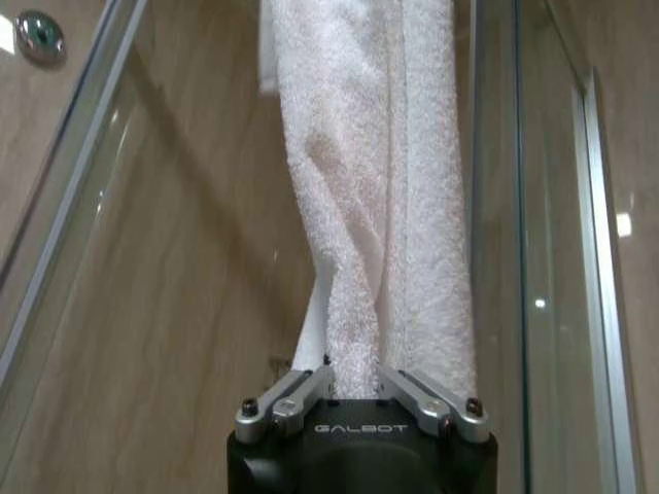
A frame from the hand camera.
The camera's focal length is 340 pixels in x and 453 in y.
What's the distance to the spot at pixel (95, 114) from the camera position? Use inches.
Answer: 18.9in.
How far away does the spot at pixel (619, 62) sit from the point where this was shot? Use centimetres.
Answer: 74.3cm.
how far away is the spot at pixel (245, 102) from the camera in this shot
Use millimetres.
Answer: 1102mm.
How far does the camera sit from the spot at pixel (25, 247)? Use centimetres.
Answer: 39.8cm.
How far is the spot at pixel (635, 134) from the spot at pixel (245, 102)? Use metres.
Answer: 1.024m.
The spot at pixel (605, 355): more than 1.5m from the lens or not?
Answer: No.
